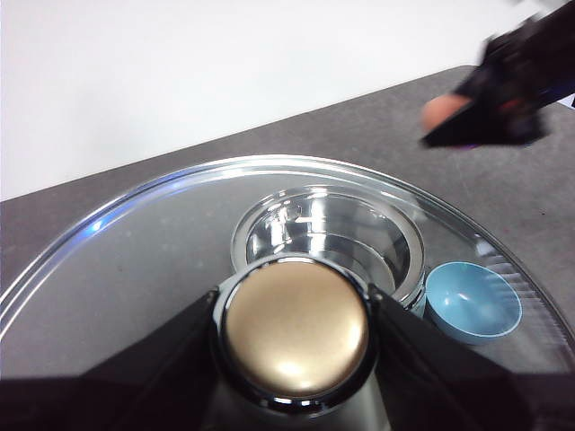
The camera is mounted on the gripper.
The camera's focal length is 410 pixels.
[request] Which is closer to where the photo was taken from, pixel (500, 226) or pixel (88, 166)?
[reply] pixel (500, 226)
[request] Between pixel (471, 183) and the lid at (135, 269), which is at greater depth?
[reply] pixel (471, 183)
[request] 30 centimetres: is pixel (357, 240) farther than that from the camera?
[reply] yes
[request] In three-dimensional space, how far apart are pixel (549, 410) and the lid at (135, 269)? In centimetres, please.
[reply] about 63.7 centimetres
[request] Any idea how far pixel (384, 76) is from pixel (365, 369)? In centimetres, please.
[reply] about 105.9 centimetres
